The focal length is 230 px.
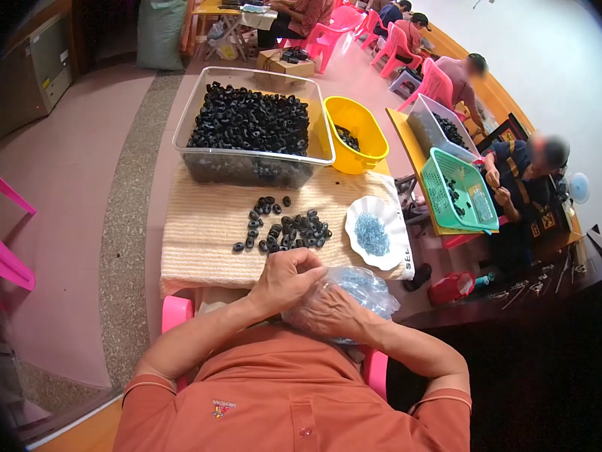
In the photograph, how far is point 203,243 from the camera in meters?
0.43

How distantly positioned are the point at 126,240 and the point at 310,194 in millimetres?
836

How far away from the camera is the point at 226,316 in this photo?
302 mm

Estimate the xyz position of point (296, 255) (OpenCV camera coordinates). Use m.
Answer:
(-0.007, 0.043, 0.338)

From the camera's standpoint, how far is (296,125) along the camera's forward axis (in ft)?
1.76

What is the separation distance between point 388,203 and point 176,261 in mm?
549

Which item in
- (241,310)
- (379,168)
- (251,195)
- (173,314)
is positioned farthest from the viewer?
(379,168)

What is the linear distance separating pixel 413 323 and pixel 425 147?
0.95m

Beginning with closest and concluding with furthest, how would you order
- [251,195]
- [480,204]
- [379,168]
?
[251,195], [379,168], [480,204]

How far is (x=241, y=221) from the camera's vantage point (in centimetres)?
46.8

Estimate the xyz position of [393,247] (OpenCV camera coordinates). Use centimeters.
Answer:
(23.5, 5.5, 55.3)

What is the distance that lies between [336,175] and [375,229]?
174 millimetres

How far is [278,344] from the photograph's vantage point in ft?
1.10

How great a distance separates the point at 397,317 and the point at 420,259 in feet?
1.26

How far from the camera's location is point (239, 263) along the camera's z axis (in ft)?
1.43

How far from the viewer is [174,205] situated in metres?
0.44

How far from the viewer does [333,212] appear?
1.808ft

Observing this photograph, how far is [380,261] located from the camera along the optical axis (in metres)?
0.52

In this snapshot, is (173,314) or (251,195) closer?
(173,314)

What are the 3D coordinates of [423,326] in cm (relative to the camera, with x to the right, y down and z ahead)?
(71.4, 58.7, 112.4)

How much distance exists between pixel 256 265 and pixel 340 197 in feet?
0.91

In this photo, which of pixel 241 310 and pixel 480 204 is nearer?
pixel 241 310
